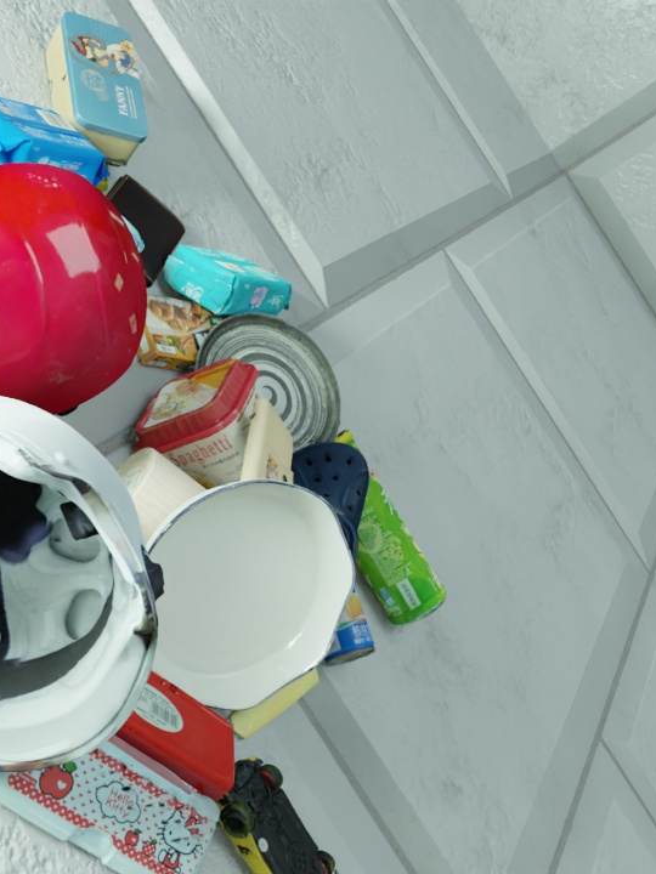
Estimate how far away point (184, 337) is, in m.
1.167
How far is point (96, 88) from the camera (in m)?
1.182
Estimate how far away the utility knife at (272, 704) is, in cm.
102.6
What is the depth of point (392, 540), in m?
1.194
